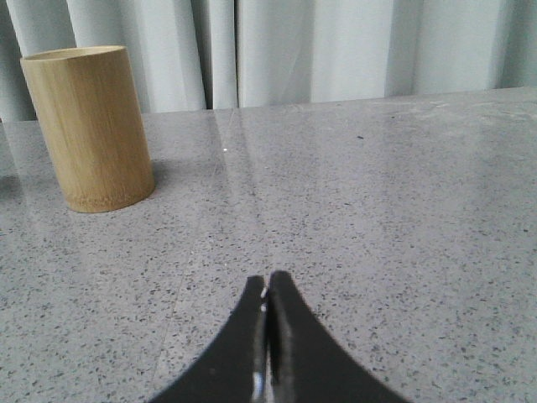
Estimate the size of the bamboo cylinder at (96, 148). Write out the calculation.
Real size ≈ 14.7 cm
Edge pixels: (71, 48), (112, 210)
Size in pixels = √((112 - 71)² + (210 - 48)²) = 167 px
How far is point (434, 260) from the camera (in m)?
0.266
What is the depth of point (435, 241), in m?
0.285
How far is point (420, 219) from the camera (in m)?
0.313
